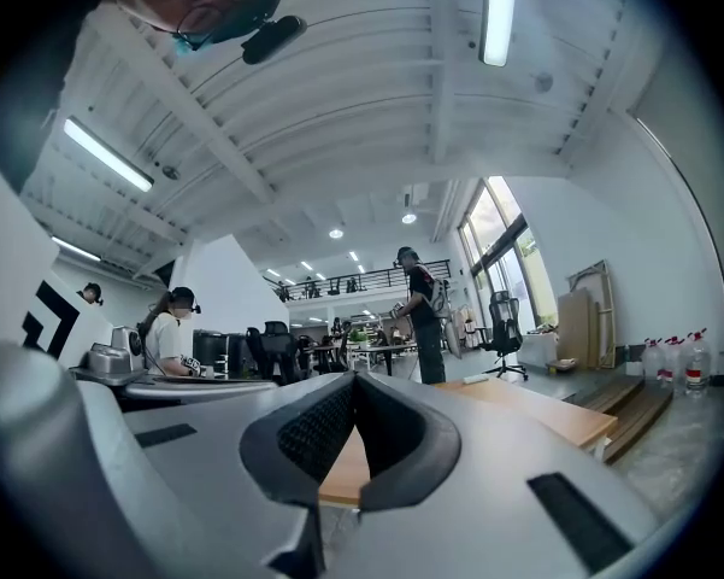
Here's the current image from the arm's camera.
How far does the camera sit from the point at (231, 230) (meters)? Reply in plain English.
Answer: The distance from the camera to the point at (231, 230) comes out to 2.11 meters.
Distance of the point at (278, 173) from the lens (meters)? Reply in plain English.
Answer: As far as I can tell, the point at (278, 173) is 1.65 meters from the camera.
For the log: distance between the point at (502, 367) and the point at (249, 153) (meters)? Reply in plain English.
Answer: The actual distance between the point at (502, 367) and the point at (249, 153) is close to 3.97 meters.
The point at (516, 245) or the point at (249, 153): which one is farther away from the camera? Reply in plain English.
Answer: When the point at (516, 245) and the point at (249, 153) are compared by camera distance, the farther is the point at (516, 245).
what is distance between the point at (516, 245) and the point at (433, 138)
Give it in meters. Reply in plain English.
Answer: The point at (516, 245) and the point at (433, 138) sit about 3.25 meters from each other.
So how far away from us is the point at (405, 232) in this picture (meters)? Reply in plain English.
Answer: The distance between the lens and the point at (405, 232) is 6.76 meters.
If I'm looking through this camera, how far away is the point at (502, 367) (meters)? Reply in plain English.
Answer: The point at (502, 367) is at a depth of 2.06 meters.
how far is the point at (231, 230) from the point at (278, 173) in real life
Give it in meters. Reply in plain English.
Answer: Between the point at (278, 173) and the point at (231, 230), the distance is 1.10 meters.
